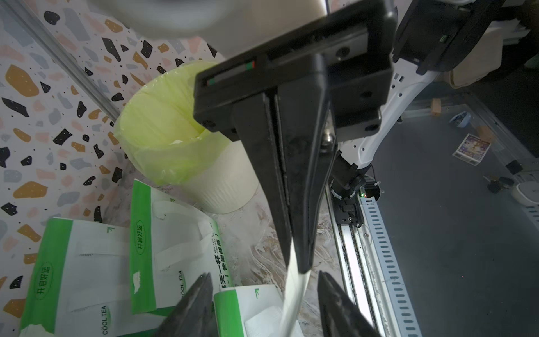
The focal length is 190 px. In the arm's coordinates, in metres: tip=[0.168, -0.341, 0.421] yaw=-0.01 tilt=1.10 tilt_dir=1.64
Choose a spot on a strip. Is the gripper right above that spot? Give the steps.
Strip: at (293, 294)
Where the gripper would land: (292, 313)
Error right in the picture ≈ 0.013 m
Error up in the picture ≈ -0.006 m (measured parallel to the ground, though from here the point appears above the landing spot)
Picture right, in the arm's axes = (cos(yaw), sin(yaw)) = (cos(-0.01), sin(-0.01)) = (1.000, -0.010)
Picture up, in the arm's axes = (-sin(yaw), cos(yaw)) = (0.010, 1.000)
Move = error right * picture right + error up * picture up = 0.013 * (1.000, -0.010) + (-0.006) * (0.010, 1.000) = (0.013, -0.006) m
Goal = tip + move = (0.168, -0.341) + (0.013, -0.006) = (0.181, -0.347) m
Length of the move = sqrt(0.013^2 + (-0.006)^2) = 0.014 m
Lined up (within 0.02 m)? 0.014 < 0.02, so yes
